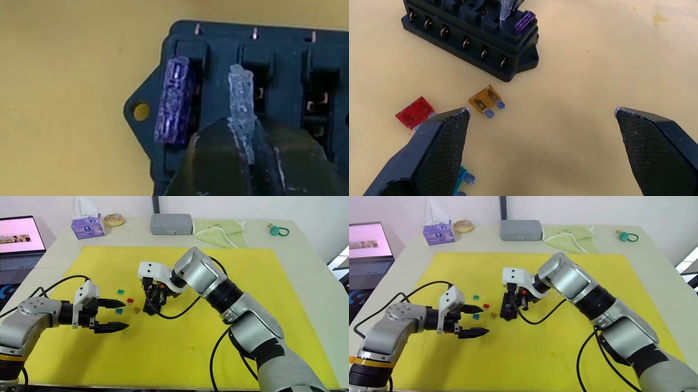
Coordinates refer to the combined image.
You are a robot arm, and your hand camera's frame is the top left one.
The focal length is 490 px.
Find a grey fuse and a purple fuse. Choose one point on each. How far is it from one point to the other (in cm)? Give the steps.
Grey fuse: at (240, 103), depth: about 10.3 cm
Purple fuse: at (173, 103), depth: about 12.1 cm
Gap across the image: about 1.5 cm
Depth gap = 12.1 - 10.3 = 1.8 cm
Distance = sqrt(gap across the image^2 + depth gap^2) = sqrt(1.5^2 + 1.8^2) = 2.3 cm
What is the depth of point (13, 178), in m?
0.139
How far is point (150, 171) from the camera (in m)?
0.131
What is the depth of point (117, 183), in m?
0.135
